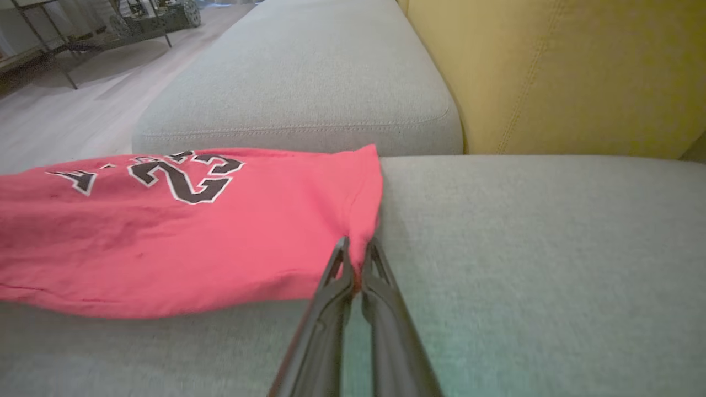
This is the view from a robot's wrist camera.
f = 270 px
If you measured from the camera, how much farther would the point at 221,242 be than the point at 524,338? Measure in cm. 2.9
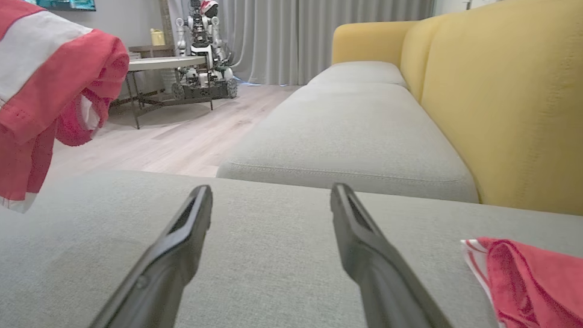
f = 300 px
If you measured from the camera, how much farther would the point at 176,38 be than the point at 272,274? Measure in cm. 298.3
